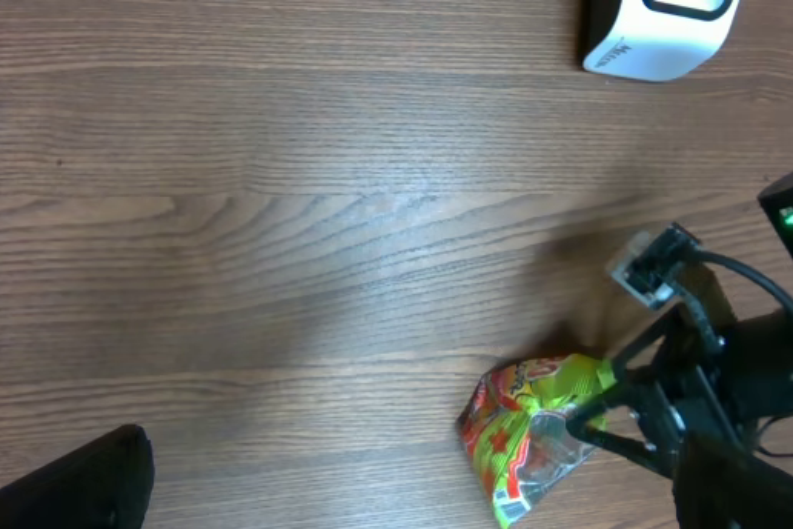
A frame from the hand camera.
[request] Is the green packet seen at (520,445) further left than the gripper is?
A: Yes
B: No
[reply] B
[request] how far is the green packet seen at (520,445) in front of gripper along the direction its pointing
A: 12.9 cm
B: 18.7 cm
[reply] B
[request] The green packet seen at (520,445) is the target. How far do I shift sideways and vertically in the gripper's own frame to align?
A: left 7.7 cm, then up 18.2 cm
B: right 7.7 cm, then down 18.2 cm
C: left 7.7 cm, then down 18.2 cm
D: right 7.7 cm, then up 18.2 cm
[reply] B
